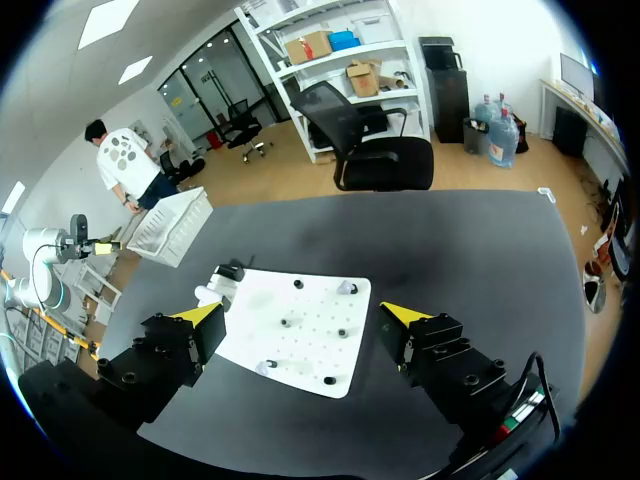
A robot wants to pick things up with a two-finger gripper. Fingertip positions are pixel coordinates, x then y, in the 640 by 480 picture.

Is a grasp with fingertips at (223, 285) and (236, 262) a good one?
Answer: Yes

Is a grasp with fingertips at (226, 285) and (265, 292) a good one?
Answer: No

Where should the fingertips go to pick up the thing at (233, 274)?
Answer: [[227, 285], [236, 264]]

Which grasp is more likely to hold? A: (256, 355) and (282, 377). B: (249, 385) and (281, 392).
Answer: A

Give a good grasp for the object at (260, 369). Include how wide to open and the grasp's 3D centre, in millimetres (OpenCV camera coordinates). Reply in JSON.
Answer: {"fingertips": [[259, 359], [277, 375]], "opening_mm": 36, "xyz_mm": [-52, 173, 231]}

